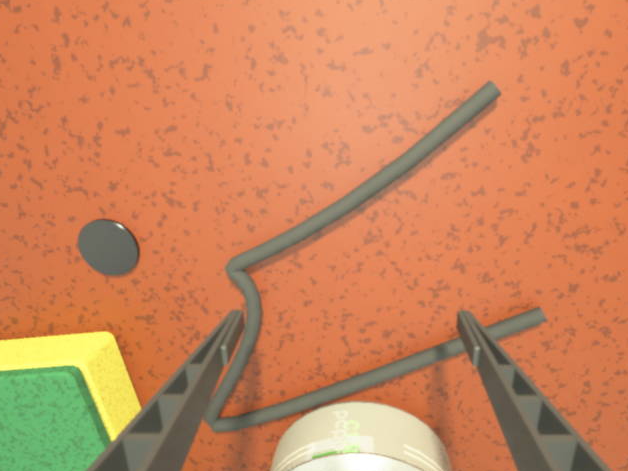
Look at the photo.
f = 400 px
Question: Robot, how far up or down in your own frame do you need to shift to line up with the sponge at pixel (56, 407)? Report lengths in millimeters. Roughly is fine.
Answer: down: 47 millimeters

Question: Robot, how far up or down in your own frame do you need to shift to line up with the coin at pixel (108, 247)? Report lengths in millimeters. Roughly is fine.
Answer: up: 11 millimeters

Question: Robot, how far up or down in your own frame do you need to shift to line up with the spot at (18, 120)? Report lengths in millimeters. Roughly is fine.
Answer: up: 61 millimeters

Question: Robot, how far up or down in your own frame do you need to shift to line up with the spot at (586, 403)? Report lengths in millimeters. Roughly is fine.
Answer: down: 62 millimeters

